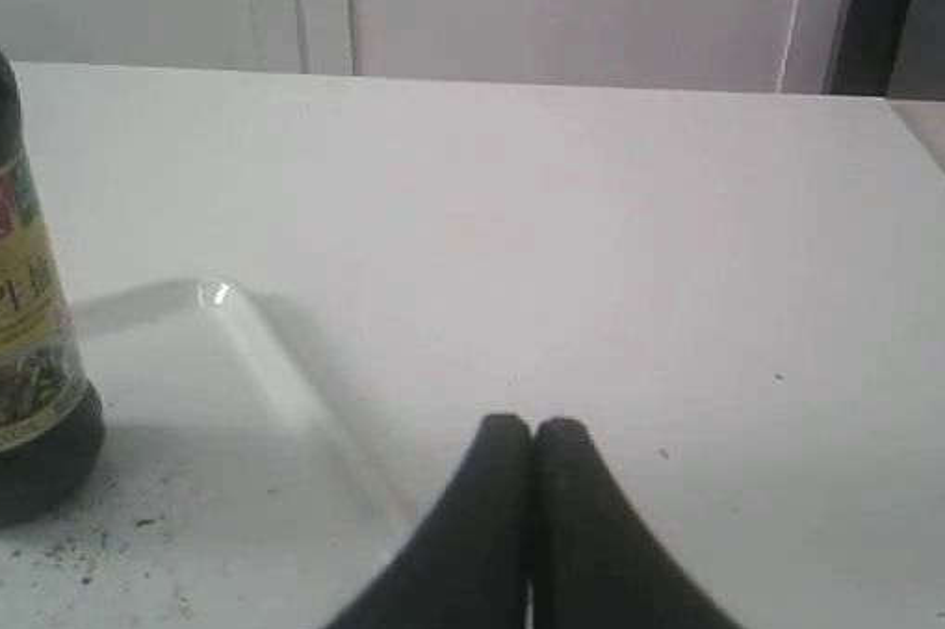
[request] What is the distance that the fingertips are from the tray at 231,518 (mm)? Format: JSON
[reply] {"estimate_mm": 248}
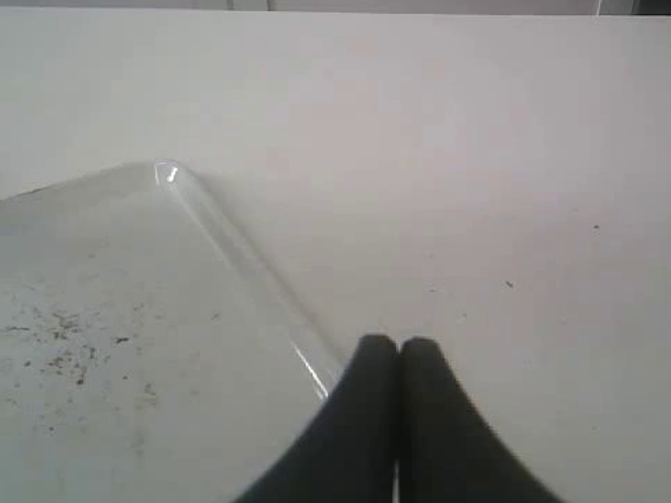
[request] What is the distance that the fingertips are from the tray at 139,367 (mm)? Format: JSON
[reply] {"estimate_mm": 234}
